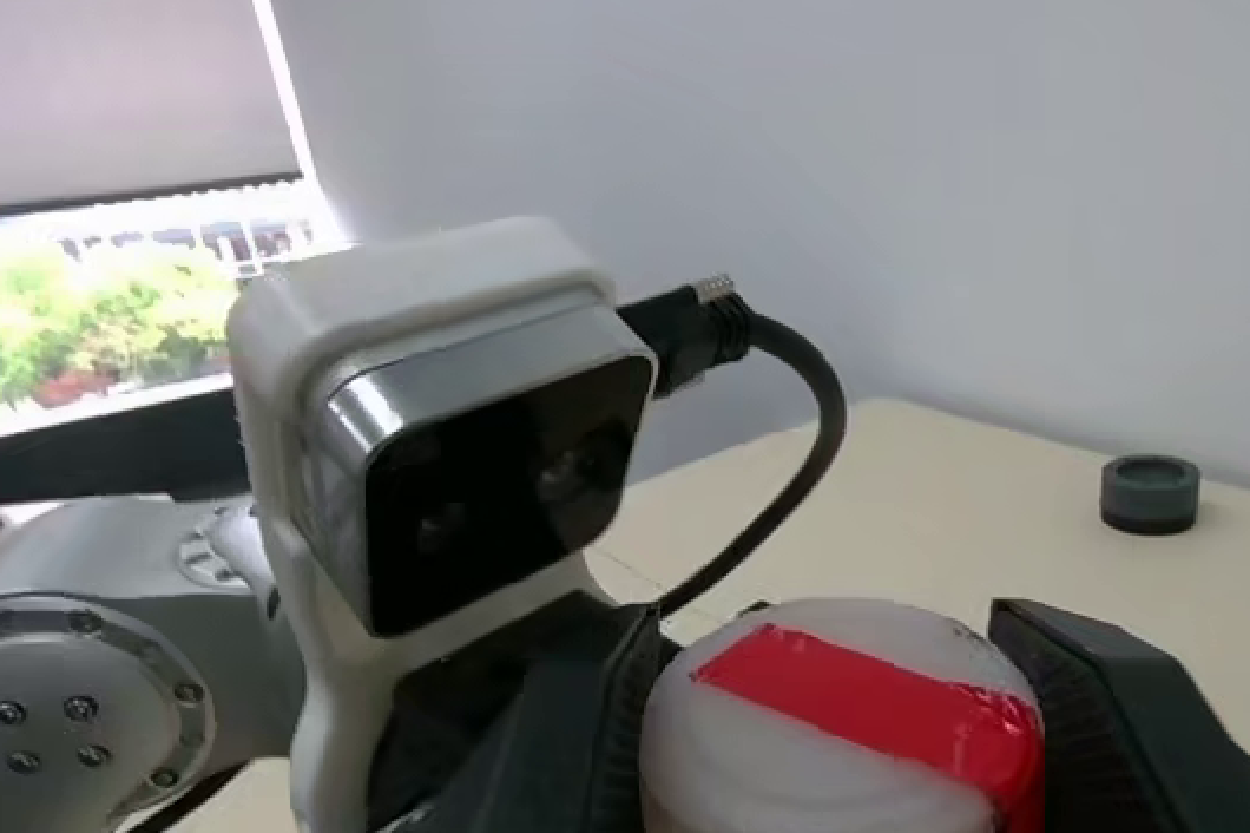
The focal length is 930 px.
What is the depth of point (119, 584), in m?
0.186
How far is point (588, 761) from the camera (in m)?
0.068
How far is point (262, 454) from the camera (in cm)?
11.8
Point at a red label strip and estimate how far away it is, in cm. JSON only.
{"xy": [975, 735], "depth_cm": 7.7}
